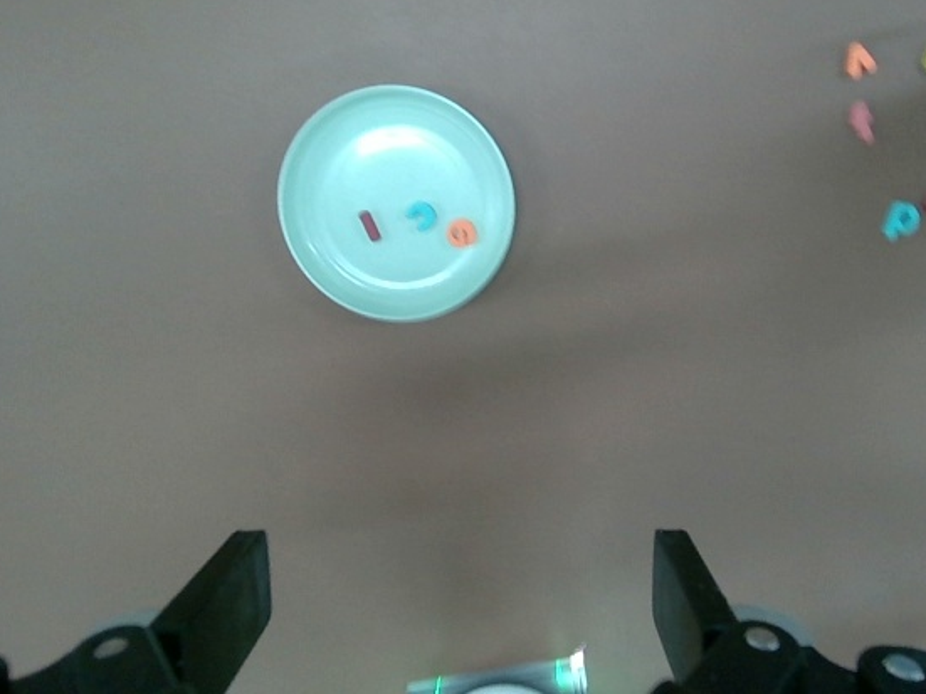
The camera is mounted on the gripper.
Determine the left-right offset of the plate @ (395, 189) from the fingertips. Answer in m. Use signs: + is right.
-0.084
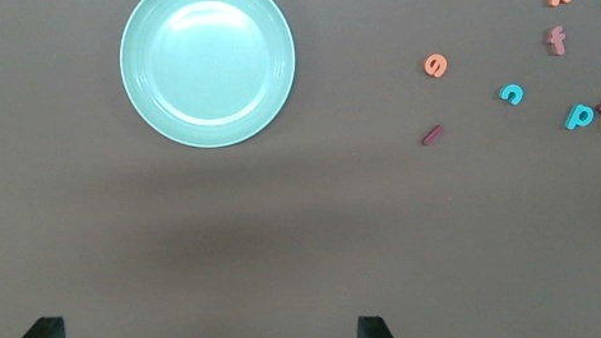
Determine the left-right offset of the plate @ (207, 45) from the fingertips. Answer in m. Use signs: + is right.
-0.033
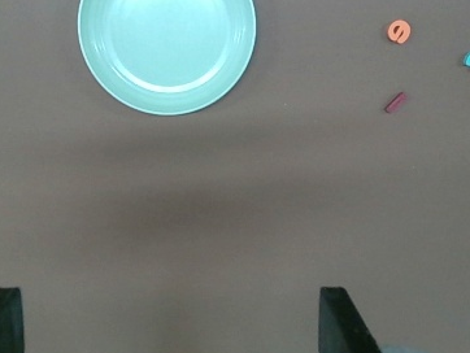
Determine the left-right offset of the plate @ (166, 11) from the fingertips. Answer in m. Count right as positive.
-0.033
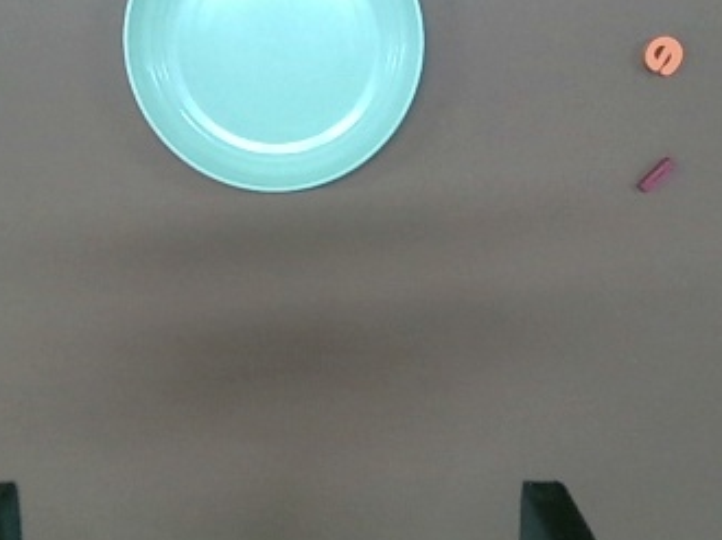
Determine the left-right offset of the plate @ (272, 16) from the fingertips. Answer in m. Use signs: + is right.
-0.027
